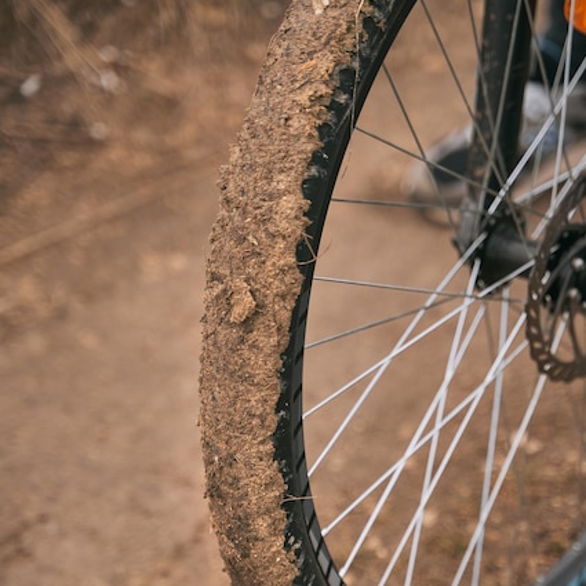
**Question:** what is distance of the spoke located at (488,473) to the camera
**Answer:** 1.16 metres.

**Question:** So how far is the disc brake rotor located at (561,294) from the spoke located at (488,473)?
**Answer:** 0.18 metres.

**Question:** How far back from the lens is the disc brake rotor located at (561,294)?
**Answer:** 1.06 metres.

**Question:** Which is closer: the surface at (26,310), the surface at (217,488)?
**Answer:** The surface at (217,488).

